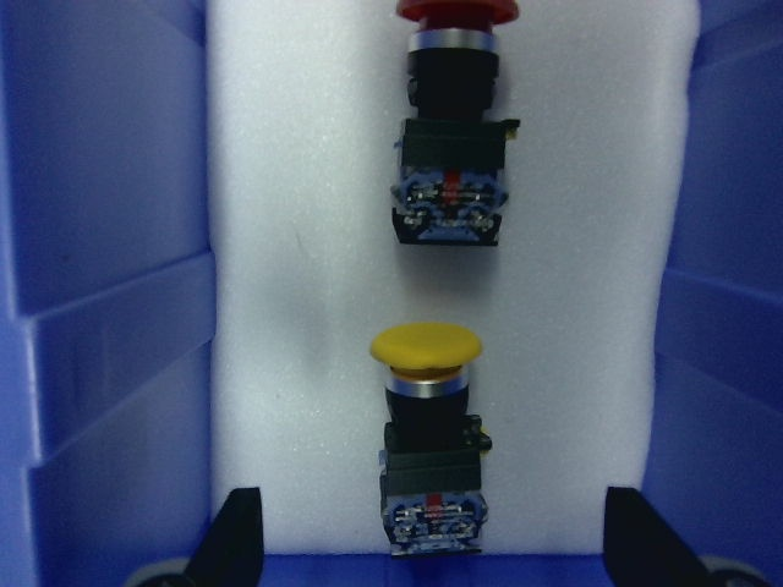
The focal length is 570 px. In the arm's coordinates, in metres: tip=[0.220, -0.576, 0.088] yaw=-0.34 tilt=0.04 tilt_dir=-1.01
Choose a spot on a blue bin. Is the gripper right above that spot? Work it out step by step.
Blue bin: at (107, 265)
Where the gripper would land: (429, 452)
Error right in the image ≈ -0.081 m
Error up in the image ≈ 0.070 m
Image right, in the arm's axes = (cos(yaw), sin(yaw)) = (cos(-0.34), sin(-0.34)) = (0.943, -0.333)
Image up, in the arm's axes = (-sin(yaw), cos(yaw)) = (0.333, 0.943)
Move = error right × image right + error up × image up = -0.081 × (0.943, -0.333) + 0.070 × (0.333, 0.943) = (-0.053, 0.093) m
Target = tip + move = (0.220, -0.576) + (-0.053, 0.093) = (0.167, -0.483) m
Length of the move = √((-0.053)² + 0.093²) = 0.107 m
Lined up (within 0.02 m)? 0.107 ≥ 0.02, so no
